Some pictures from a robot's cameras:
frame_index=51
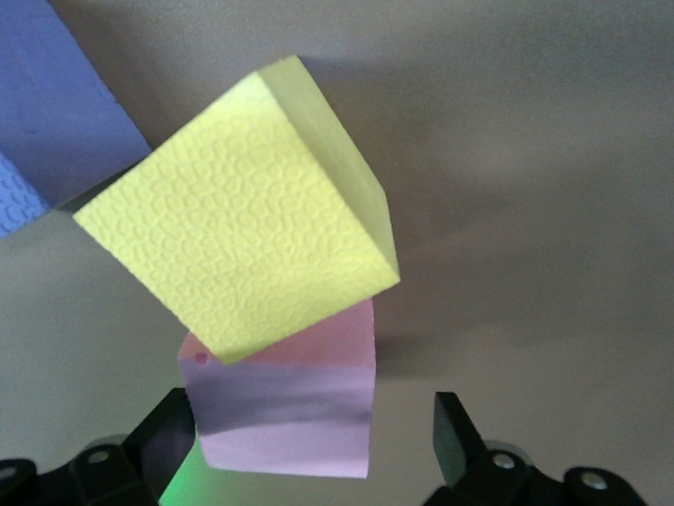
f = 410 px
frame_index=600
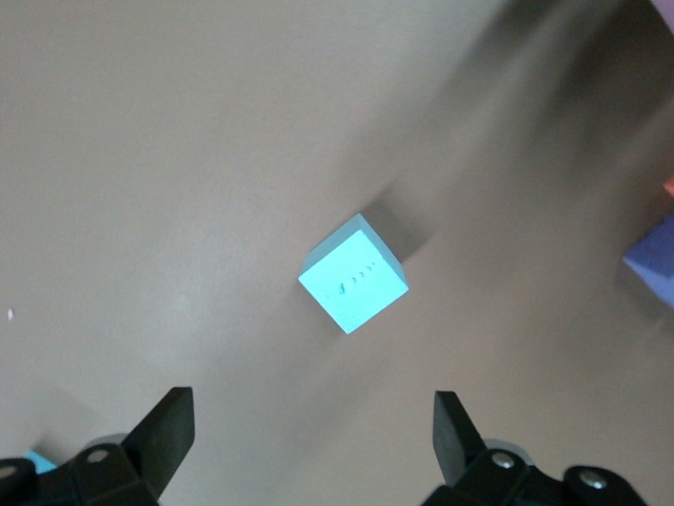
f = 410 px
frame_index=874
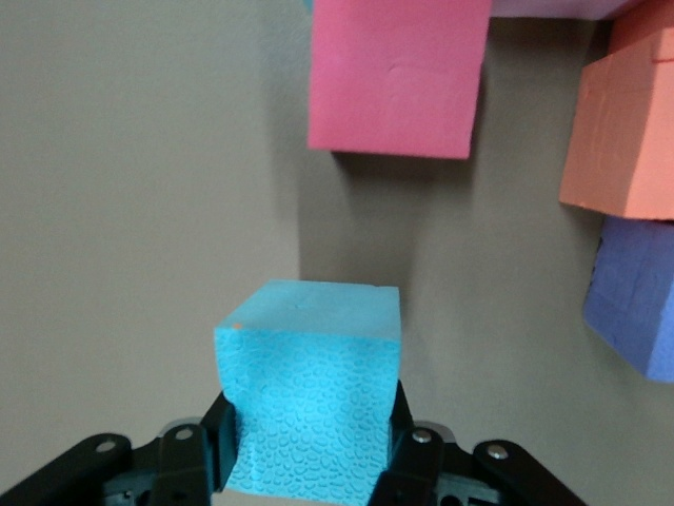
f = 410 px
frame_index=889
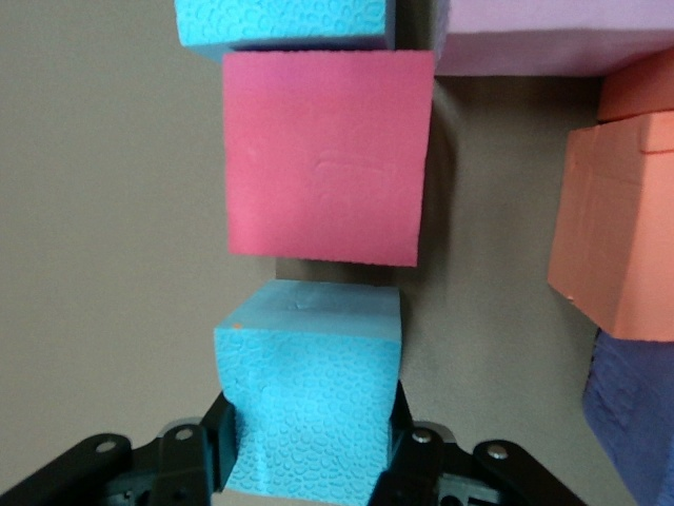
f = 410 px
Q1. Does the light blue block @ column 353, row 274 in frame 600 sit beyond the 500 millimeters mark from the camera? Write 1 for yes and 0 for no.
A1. 0

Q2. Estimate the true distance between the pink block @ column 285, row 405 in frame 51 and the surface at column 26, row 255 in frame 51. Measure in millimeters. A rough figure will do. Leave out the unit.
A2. 142

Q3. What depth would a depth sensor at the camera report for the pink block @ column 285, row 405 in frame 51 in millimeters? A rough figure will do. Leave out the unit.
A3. 135

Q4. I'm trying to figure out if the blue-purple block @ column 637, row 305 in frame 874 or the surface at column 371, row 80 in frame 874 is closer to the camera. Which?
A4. surface at column 371, row 80 in frame 874

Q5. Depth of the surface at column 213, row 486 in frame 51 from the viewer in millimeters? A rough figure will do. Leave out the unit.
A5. 268

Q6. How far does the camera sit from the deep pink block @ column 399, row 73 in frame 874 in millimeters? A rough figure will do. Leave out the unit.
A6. 142

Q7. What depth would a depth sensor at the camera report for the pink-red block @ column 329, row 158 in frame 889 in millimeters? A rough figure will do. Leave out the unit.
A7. 118

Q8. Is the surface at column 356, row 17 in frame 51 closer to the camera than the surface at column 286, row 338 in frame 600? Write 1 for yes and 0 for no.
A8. 1

